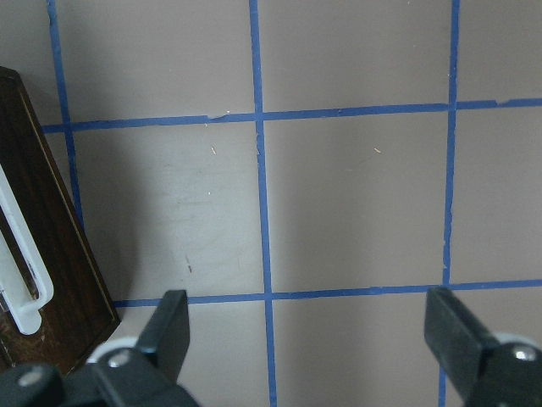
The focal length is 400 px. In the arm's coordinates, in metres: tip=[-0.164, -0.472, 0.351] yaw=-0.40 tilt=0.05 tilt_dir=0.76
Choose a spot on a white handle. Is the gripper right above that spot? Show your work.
White handle: pixel (23, 307)
Spot straight below the gripper: (287, 190)
Gap right in the image ≈ -0.244 m
Gap up in the image ≈ -0.081 m
Image right, in the arm's axes = (cos(yaw), sin(yaw)) = (cos(-0.40), sin(-0.40)) = (0.921, -0.389)
Image up, in the arm's axes = (-sin(yaw), cos(yaw)) = (0.389, 0.921)
Move = gap right × image right + gap up × image up = -0.244 × (0.921, -0.389) + (-0.081) × (0.389, 0.921) = (-0.256, 0.020) m
New position = tip + move = (-0.164, -0.472) + (-0.256, 0.020) = (-0.420, -0.452) m
Distance to move = √((-0.256)² + 0.020²) = 0.257 m
Lined up (within 0.02 m)? 0.257 ≥ 0.02, so no
